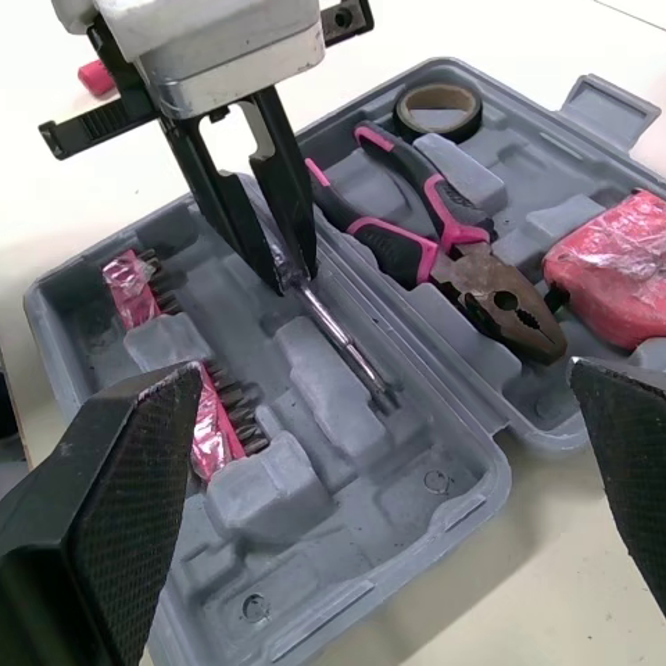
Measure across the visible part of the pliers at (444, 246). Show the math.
Real span: about 4.4 cm
Opposite edges: (407, 287), (478, 210)
Span in pixels = sqrt((478 - 407)^2 + (287 - 210)^2) = 105 px
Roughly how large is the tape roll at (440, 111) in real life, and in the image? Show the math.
Real span: about 4.3 cm
Opposite edges: (394, 109), (480, 114)
Span in pixels = sqrt((480 - 394)^2 + (114 - 109)^2) = 86 px
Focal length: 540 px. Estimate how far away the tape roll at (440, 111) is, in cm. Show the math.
Depth = focal length * real span / span in pixels = 540 * 4.3 / 86 = 27.0 cm
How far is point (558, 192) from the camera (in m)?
0.232
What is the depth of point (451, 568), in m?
0.164
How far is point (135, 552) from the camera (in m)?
0.069
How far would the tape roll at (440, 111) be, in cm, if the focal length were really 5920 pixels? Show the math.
Depth = focal length * real span / span in pixels = 5920 * 4.3 / 86 = 296.0 cm
